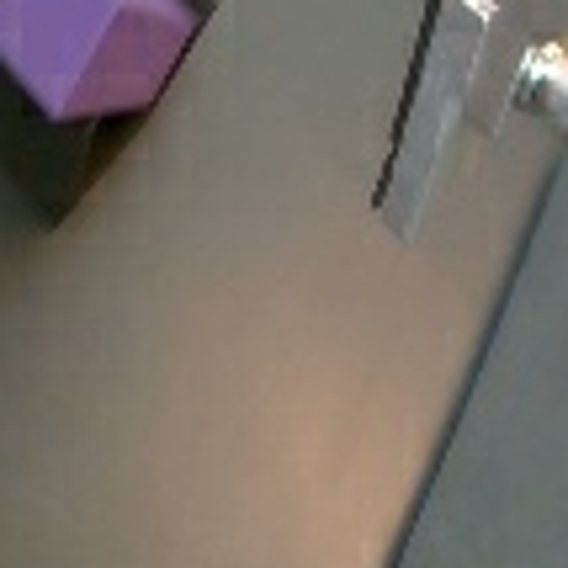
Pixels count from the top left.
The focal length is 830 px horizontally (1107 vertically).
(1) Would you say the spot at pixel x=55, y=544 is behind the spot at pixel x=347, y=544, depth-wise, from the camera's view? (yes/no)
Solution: No
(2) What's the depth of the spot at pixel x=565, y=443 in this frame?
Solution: 12.4 inches
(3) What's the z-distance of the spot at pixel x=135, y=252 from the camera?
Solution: 11.9 inches
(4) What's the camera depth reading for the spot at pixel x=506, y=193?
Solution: 15.9 inches
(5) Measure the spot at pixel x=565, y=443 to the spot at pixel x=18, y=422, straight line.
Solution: 7.5 inches
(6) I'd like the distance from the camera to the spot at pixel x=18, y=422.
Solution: 10.3 inches
